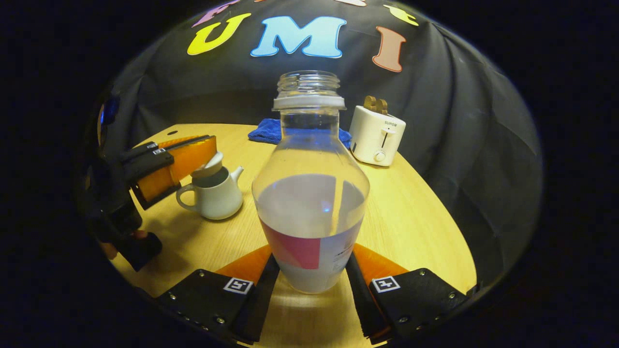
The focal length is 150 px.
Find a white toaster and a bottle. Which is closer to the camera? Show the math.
White toaster: at (377, 128), depth ≈ 34.0 cm
Bottle: at (310, 186), depth ≈ 6.6 cm
Compare the depths: 6.6 < 34.0
Closer to the camera: bottle
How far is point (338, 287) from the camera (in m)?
0.14
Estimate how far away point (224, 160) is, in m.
0.34
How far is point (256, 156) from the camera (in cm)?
37.5
